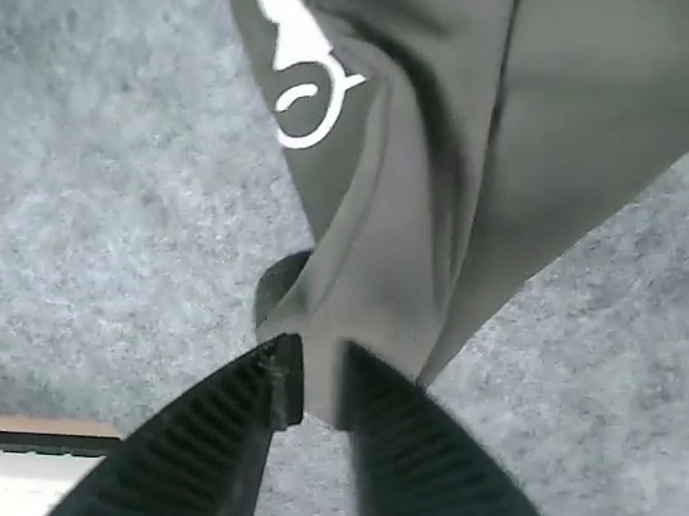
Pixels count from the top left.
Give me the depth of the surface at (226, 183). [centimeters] 19.4
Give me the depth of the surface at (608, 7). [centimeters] 16.3
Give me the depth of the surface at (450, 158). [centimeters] 18.6
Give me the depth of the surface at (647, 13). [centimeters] 16.4
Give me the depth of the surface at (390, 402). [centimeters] 11.0
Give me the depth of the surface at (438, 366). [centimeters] 22.6
